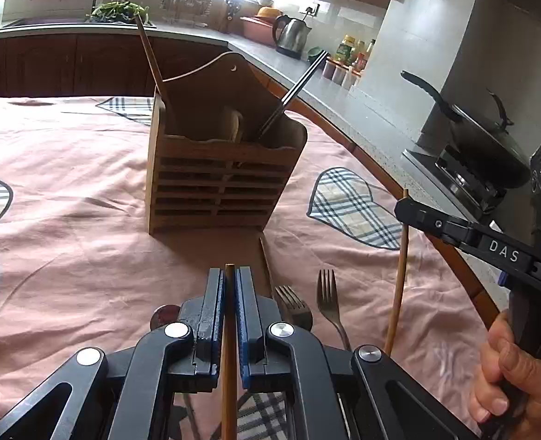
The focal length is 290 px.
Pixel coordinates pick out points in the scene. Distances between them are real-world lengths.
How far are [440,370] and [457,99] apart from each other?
84.0 centimetres

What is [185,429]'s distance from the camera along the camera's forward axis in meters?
0.159

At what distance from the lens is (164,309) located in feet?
0.690

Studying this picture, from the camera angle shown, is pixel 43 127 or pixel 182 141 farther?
pixel 43 127

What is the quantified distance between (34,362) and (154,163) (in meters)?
0.196

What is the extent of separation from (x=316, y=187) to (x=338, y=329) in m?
0.256

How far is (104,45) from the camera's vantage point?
0.903 metres

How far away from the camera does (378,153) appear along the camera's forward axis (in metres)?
0.603

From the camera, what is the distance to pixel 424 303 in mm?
333

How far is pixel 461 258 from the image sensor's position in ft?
1.476

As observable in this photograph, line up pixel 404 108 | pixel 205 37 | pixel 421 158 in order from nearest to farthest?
pixel 421 158 < pixel 404 108 < pixel 205 37

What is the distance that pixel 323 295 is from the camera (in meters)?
0.304

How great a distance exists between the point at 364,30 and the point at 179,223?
54.40 inches

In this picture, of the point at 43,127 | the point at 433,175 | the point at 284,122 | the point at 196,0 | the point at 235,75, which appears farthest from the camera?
the point at 196,0

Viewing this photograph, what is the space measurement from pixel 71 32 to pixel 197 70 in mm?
1105

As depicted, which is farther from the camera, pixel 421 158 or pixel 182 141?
pixel 421 158

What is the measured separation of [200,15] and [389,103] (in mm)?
1180

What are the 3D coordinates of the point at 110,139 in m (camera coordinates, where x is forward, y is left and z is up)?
(0.367, 0.236, 0.120)

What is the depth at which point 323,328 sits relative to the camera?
0.891ft

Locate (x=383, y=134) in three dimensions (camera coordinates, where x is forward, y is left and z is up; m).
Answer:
(0.723, -0.318, 0.226)

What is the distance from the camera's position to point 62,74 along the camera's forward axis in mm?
889

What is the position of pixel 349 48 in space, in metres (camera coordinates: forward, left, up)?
(1.185, -0.421, 0.817)

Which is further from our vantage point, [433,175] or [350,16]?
[350,16]
